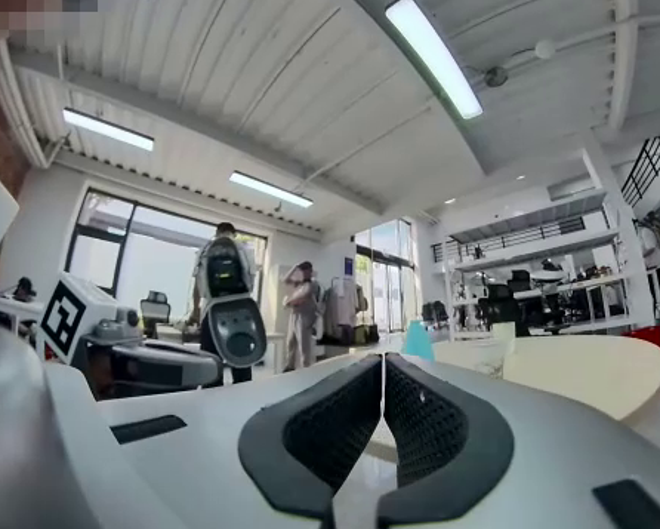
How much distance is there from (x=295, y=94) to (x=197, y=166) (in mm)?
2094

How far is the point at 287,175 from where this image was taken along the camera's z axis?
9.706 feet

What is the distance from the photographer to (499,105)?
5.178ft

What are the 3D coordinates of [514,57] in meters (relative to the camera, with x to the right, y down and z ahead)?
(1.490, -1.813, 1.030)

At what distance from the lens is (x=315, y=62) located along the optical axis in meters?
1.542

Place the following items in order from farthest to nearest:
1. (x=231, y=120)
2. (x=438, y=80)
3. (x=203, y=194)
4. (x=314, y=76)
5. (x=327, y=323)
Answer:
(x=327, y=323) → (x=203, y=194) → (x=231, y=120) → (x=314, y=76) → (x=438, y=80)

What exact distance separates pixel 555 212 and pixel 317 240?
473.3 cm

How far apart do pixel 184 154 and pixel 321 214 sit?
2723 mm

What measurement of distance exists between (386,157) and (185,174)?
125.71 inches

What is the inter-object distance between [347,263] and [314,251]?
0.988 metres

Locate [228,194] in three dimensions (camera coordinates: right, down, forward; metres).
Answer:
(-1.885, -1.229, 3.944)

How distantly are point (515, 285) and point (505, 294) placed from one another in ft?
3.815

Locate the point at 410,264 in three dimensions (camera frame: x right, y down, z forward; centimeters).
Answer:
(222.9, 1.9, 592.7)

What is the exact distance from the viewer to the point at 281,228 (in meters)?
4.889

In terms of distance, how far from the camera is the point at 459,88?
123.7cm

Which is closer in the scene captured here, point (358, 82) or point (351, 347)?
point (358, 82)

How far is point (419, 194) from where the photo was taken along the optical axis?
3.416 meters

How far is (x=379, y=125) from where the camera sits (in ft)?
7.177

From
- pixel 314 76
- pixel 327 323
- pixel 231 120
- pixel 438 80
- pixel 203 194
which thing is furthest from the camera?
pixel 327 323

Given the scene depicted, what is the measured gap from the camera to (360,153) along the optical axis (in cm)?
269.8

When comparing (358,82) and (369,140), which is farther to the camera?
(369,140)

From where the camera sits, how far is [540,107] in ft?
4.550

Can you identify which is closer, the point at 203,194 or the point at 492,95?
the point at 492,95
